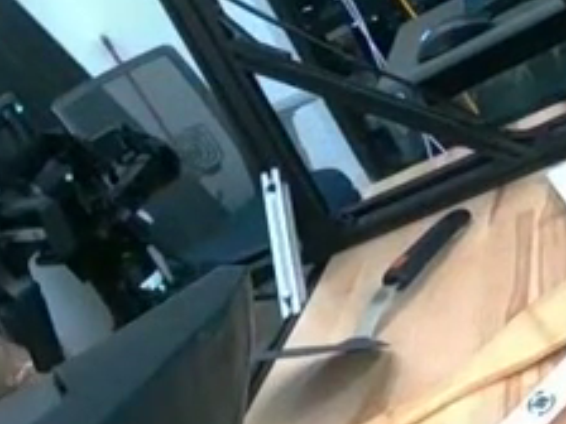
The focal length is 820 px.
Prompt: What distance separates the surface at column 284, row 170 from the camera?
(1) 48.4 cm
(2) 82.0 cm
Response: (2) 82.0 cm

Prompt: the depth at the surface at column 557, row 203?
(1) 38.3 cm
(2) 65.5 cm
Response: (2) 65.5 cm

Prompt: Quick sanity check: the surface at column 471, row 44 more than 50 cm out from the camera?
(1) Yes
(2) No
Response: (1) Yes

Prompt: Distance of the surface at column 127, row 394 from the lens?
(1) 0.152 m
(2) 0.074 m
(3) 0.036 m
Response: (2) 0.074 m

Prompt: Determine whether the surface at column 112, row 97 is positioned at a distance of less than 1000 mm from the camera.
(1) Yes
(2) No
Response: (2) No

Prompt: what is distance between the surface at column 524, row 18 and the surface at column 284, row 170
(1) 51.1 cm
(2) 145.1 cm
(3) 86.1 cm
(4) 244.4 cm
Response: (1) 51.1 cm

